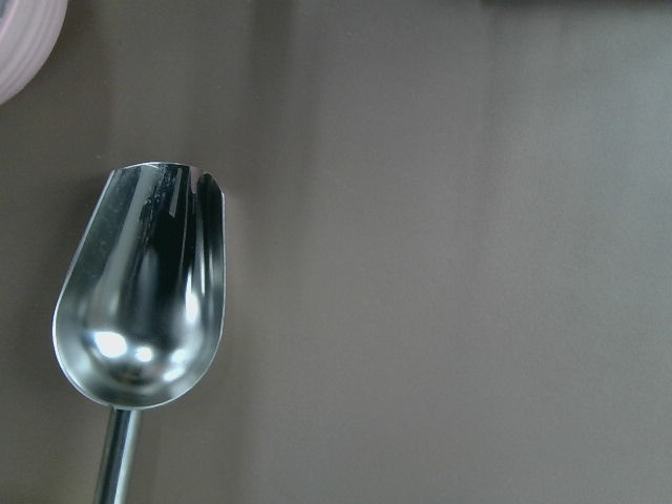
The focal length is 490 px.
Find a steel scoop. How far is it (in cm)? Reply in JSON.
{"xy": [142, 295], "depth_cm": 29.1}
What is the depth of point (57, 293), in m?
0.323
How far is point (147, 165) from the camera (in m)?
0.300
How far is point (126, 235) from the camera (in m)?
0.292
